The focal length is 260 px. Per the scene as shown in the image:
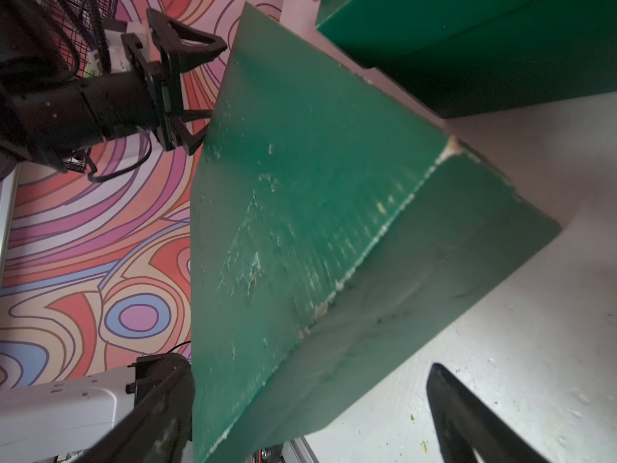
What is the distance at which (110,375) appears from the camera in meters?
0.312

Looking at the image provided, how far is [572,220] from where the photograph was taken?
128 mm

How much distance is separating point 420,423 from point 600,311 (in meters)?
0.119

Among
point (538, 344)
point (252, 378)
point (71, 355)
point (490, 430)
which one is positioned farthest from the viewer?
point (71, 355)

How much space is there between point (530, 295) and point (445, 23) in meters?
0.132

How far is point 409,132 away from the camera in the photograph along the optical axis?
64 millimetres

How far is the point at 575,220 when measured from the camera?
0.417 feet

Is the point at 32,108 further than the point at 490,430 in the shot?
Yes

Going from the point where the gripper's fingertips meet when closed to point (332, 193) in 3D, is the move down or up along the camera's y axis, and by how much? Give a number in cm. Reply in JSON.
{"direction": "up", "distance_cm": 6.2}

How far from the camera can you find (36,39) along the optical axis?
0.752 ft

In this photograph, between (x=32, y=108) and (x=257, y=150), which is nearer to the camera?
(x=257, y=150)

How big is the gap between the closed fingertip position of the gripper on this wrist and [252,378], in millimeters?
26

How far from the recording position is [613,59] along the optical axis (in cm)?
10.5

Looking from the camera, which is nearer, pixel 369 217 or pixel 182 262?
pixel 369 217

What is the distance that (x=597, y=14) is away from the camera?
0.294ft

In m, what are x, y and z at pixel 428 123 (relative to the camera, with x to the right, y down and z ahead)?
(0.028, -0.024, 0.061)

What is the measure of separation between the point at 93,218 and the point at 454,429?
62.4 cm

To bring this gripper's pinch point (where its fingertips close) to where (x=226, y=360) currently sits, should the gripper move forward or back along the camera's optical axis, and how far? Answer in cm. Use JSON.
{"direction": "forward", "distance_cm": 3.2}

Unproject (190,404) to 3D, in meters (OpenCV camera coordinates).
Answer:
(-0.042, 0.057, 0.093)

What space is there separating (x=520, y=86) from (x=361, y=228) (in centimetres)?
13.7

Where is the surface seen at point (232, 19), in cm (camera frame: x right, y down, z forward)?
(-16.2, -42.3, 55.7)

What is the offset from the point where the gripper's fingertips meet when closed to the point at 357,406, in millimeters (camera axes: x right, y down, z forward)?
(39, 88, 124)

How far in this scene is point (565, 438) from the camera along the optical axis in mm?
117

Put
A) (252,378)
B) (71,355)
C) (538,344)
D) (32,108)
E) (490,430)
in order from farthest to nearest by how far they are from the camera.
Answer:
(71,355) > (32,108) > (538,344) > (252,378) > (490,430)

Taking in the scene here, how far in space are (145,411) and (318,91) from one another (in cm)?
11.4

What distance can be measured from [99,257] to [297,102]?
580 mm

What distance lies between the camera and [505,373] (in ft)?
0.457
